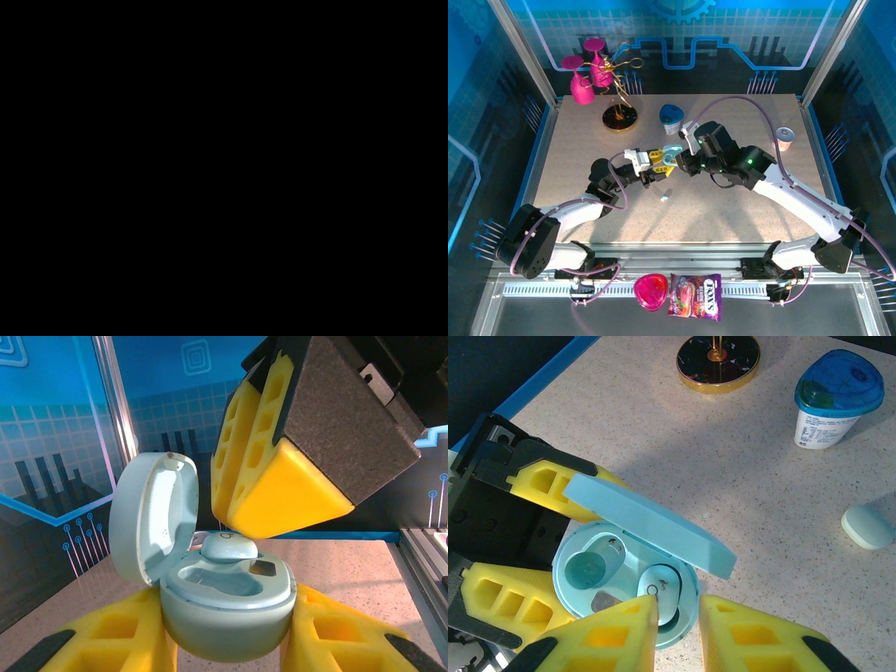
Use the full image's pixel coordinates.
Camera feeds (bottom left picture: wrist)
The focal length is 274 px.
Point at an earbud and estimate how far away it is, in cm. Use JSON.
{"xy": [227, 546], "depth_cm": 9.6}
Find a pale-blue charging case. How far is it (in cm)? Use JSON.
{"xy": [227, 605], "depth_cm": 6.3}
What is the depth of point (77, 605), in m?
0.56
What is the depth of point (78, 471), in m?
0.68
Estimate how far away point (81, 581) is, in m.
0.64
